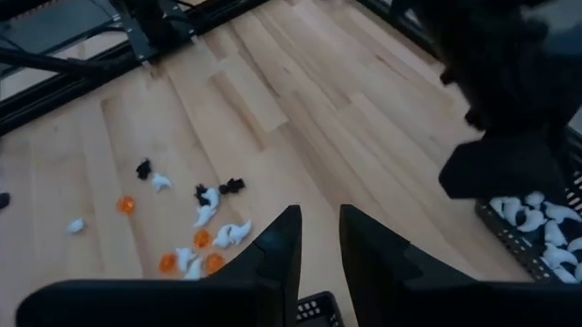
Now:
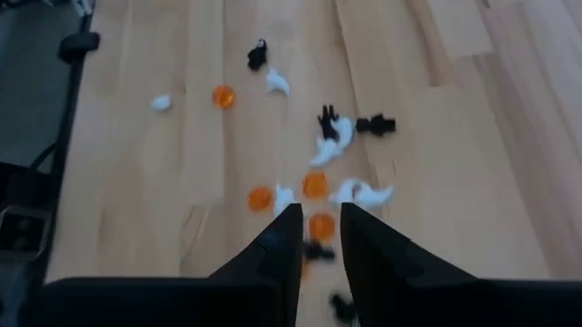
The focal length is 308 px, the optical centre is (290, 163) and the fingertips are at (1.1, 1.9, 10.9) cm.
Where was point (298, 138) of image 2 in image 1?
[184, 213]
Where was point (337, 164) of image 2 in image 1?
[214, 219]
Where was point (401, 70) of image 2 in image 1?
[239, 148]
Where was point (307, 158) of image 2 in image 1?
[193, 223]
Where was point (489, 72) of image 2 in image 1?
[289, 133]
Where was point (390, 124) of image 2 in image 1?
[240, 183]
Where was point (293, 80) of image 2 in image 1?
[172, 176]
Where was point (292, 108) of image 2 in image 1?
[176, 195]
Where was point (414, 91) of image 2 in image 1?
[251, 157]
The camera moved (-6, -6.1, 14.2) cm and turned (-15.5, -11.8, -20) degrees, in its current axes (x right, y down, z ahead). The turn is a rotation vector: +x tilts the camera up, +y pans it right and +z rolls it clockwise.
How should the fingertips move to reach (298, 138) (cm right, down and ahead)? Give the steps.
Match in image 1: (184, 213)
Lens distortion: small
Corrected for the turn = (184, 213) rotated by (15.5, 11.8, 20) degrees = (254, 103)
Parallax in x = 254 - 298 = -44 px
Pixels from centre = 254 - 290 = -36 px
Depth = (focal length · move right - pixels from centre · move ahead) / parallax = (308 · (-6) - (-36) · 14.2) / (-44) = (-1848 - (-511.2)) / (-44) = -1336.8 / (-44) = 30.4 cm
Right of the camera = (x - centre x) · depth / focal length = (298 - 290) · 30.4 / 308 = 0.8 cm
Down from the camera = (y - centre y) · depth / focal length = (138 - 163) · 30.4 / 308 = -2.5 cm
Offset = (right, down, depth) - fingertips = (0.8, -2.5, 30.4) - (1.1, 1.9, 10.9) = (-0.3, -4.4, 19.5) cm
Between the fingers? no
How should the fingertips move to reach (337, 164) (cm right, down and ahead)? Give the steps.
Match in image 1: (214, 219)
Lens distortion: small
Corrected for the turn = (214, 219) rotated by (15.5, 11.8, 20) degrees = (278, 118)
Parallax in x = 278 - 337 = -59 px
Pixels from centre = 278 - 290 = -12 px
Depth = (focal length · move right - pixels from centre · move ahead) / parallax = (308 · (-6) - (-12) · 14.2) / (-59) = (-1848 - (-170.4)) / (-59) = -1677.6 / (-59) = 28.4 cm
Right of the camera = (x - centre x) · depth / focal length = (337 - 290) · 28.4 / 308 = 4.3 cm
Down from the camera = (y - centre y) · depth / focal length = (164 - 163) · 28.4 / 308 = 0.1 cm
Offset = (right, down, depth) - fingertips = (4.3, 0.1, 28.4) - (1.1, 1.9, 10.9) = (3.2, -1.8, 17.5) cm
Between the fingers? no
